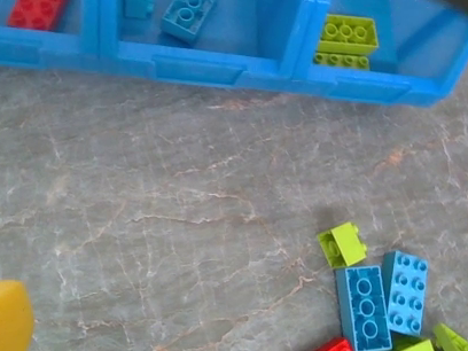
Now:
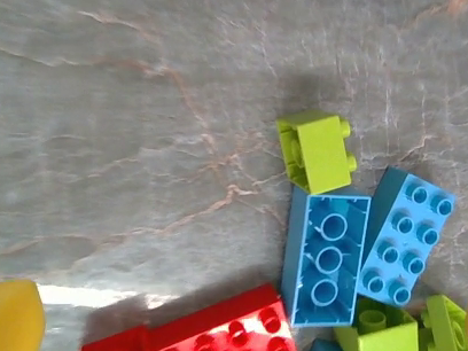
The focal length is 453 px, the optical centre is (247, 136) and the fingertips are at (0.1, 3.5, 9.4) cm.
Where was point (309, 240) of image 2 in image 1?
[352, 296]
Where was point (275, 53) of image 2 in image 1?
[308, 199]
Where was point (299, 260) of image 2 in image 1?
[351, 310]
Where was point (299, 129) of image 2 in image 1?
[332, 231]
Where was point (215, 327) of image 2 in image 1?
out of view
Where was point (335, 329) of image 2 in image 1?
out of view
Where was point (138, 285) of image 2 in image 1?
[259, 347]
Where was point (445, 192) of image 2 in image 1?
[420, 258]
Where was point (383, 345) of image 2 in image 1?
out of view
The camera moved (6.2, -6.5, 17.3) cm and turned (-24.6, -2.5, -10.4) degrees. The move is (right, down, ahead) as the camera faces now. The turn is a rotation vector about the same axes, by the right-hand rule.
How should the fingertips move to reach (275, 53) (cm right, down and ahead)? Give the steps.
Match in image 1: (308, 199)
Lens distortion: small
Without the rotation = (308, 199) rotated by (24.6, 2.5, 10.4) degrees = (336, 14)
Shift in x = 336 - 275 = 61 px
Pixels from centre = 336 - 247 = 89 px
Depth = (focal length * move right - pixels from centre * move ahead) / shift = (453 * 6.2 - 89 * 17.3) / 61 = (2808.6 - 1539.7) / 61 = 1268.9 / 61 = 20.8 cm
Right of the camera = (x - centre x) * depth / focal length = (275 - 247) * 20.8 / 453 = 1.3 cm
Down from the camera = (y - centre y) * depth / focal length = (53 - 136) * 20.8 / 453 = -3.8 cm
From the fingertips = (right, down, depth) - fingertips = (1.3, -3.8, 20.8) - (0.1, 3.5, 9.4) = (1.2, -7.3, 11.4) cm
Between the fingers? no
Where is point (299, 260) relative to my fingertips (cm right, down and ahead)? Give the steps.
Match in image 1: (351, 310)
Lens distortion: small
Without the rotation = (351, 310) rotated by (24.6, 2.5, 10.4) degrees = (350, 126)
Shift in y = 126 - 260 = -134 px
Pixels from centre = 126 - 136 = -10 px
Depth = (focal length * move down - pixels from centre * move ahead) / shift = (453 * (-6.5) - (-10) * 17.3) / (-134) = (-2944.5 - (-173)) / (-134) = -2771.5 / (-134) = 20.7 cm
Right of the camera = (x - centre x) * depth / focal length = (299 - 247) * 20.7 / 453 = 2.4 cm
Down from the camera = (y - centre y) * depth / focal length = (260 - 136) * 20.7 / 453 = 5.7 cm
From the fingertips = (right, down, depth) - fingertips = (2.4, 5.7, 20.7) - (0.1, 3.5, 9.4) = (2.3, 2.2, 11.3) cm
Between the fingers? no
